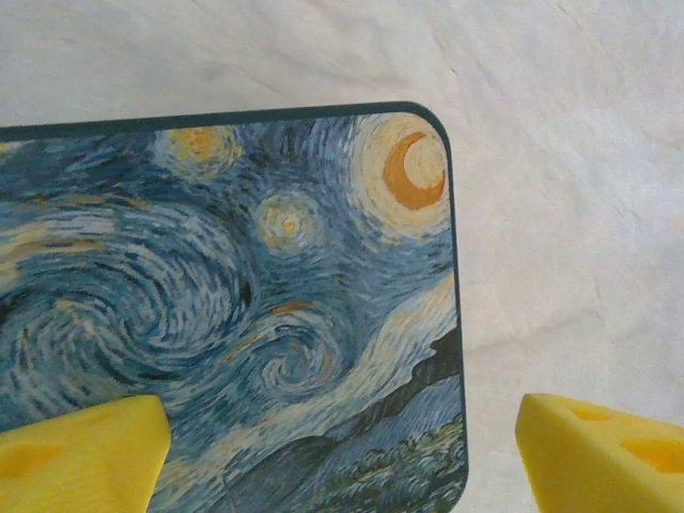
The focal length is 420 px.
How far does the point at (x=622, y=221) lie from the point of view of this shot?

Approximately 27.0 centimeters.

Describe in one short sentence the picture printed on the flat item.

It shows a painted night sky with blue swirls, glowing yellow stars and an orange crescent moon.

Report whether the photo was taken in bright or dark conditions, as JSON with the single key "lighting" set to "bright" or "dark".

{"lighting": "bright"}

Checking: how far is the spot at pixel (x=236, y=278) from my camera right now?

Approximately 9.4 centimeters.

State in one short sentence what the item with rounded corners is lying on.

It is lying on a pale, whitish surface with faint streaks.

